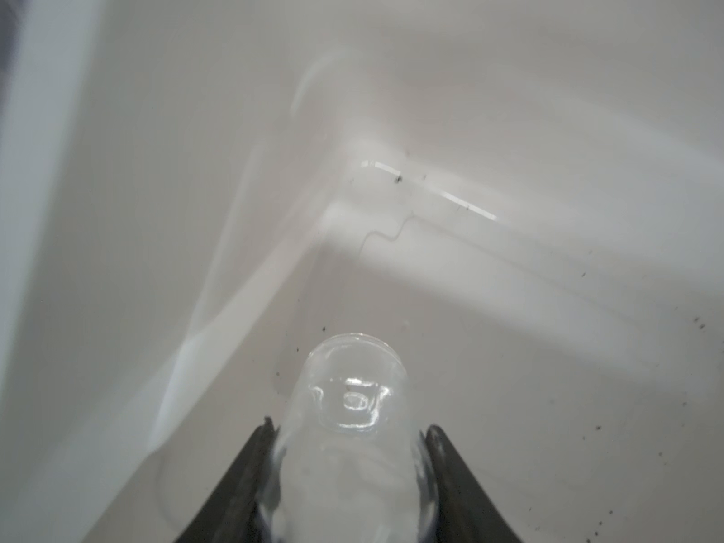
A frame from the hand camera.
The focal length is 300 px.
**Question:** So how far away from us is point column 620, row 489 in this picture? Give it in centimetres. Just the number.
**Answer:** 22.4

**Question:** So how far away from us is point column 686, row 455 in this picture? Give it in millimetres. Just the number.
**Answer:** 219

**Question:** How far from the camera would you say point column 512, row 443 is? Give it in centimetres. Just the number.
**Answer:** 22.5

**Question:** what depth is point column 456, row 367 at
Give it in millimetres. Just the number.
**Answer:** 221

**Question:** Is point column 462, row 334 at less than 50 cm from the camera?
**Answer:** Yes

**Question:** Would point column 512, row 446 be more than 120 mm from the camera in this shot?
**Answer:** Yes

